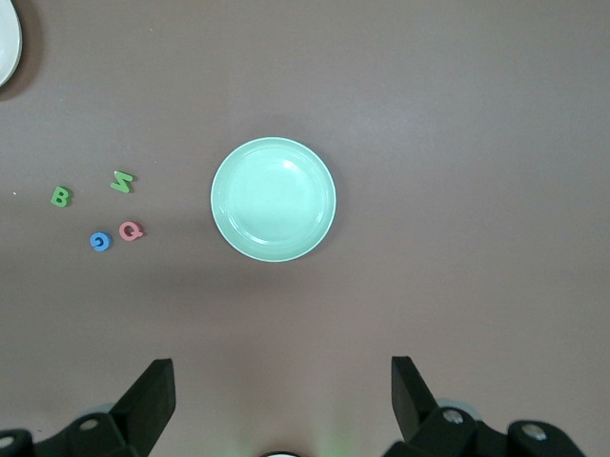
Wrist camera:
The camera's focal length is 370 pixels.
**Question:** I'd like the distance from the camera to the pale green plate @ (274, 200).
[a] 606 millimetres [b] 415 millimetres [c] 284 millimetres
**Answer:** [a]

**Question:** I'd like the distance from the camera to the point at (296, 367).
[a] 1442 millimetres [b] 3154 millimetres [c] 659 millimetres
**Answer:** [c]

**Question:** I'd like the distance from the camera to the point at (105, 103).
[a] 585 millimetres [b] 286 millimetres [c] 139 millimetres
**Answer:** [a]

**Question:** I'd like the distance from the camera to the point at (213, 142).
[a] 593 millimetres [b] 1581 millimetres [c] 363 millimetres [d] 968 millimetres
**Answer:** [a]

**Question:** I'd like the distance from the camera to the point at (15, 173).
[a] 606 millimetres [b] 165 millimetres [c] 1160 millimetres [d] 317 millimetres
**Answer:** [a]

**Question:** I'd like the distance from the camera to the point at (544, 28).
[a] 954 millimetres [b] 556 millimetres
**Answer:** [b]

